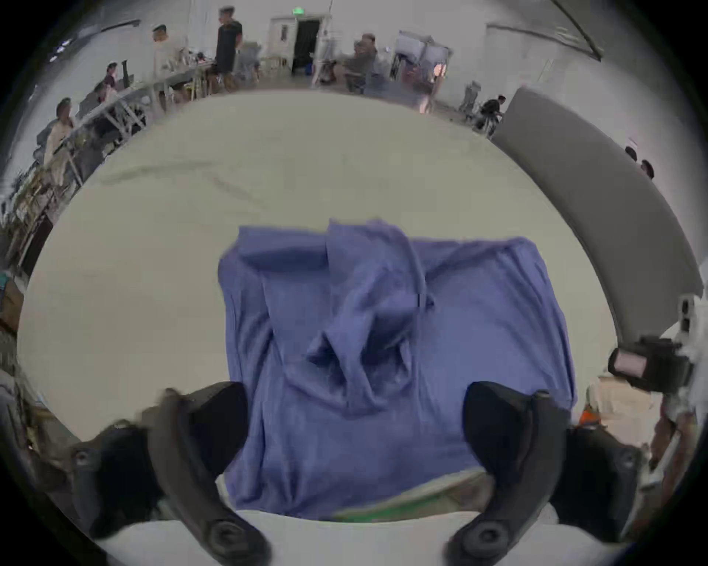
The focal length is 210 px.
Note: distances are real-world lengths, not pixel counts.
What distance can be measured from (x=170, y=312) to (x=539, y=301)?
1.798 ft

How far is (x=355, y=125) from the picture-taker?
0.537 m

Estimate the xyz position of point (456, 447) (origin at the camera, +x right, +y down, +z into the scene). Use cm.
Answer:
(11.0, 17.6, 16.3)

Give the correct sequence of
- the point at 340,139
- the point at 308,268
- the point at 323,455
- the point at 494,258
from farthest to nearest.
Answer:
the point at 340,139
the point at 494,258
the point at 308,268
the point at 323,455

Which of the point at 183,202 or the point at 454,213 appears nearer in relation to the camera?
the point at 183,202

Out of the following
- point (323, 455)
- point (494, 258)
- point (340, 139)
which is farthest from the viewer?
point (340, 139)

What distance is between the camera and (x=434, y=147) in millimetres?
564

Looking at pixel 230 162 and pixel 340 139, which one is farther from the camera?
pixel 340 139

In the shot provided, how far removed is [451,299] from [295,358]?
20.5 centimetres

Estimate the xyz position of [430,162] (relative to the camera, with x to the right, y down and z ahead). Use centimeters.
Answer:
(20.6, -32.7, 48.3)

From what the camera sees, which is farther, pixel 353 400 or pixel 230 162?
pixel 230 162

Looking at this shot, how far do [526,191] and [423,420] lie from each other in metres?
0.951

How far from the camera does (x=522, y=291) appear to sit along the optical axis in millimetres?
294

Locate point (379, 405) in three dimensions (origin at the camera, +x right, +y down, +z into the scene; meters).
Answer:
(0.024, 0.114, 0.174)

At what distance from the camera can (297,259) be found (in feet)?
0.745

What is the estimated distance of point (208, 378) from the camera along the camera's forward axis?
0.526 ft

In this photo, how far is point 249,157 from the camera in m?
0.349

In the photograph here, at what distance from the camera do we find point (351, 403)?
0.168 m

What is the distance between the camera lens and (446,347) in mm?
223

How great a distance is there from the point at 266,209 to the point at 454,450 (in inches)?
15.31

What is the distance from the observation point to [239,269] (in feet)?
0.712

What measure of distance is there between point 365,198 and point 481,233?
0.238m

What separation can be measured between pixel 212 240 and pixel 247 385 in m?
0.192
